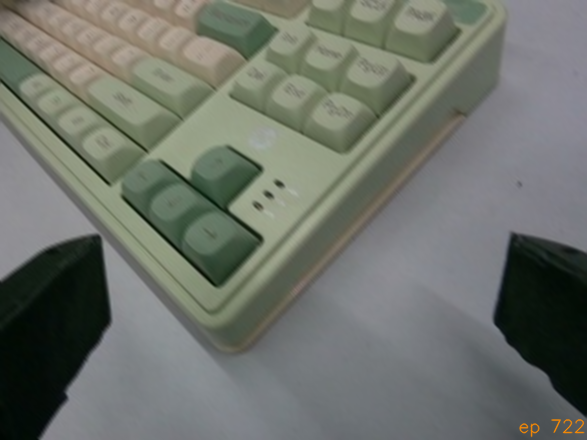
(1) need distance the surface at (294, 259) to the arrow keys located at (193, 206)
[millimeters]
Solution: about 34 mm
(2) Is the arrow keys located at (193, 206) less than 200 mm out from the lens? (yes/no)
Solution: yes
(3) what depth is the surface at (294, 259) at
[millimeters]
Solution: about 117 mm
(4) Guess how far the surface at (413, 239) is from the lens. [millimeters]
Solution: about 135 mm
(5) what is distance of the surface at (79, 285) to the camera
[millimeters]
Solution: about 77 mm
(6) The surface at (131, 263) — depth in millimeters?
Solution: about 145 mm
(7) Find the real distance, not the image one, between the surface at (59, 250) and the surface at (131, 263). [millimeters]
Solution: about 69 mm
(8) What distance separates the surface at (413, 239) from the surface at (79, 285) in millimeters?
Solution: about 101 mm
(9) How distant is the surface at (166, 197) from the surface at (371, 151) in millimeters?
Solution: about 66 mm
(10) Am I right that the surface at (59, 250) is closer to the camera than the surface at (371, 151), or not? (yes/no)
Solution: yes
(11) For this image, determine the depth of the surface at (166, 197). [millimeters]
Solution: about 122 mm
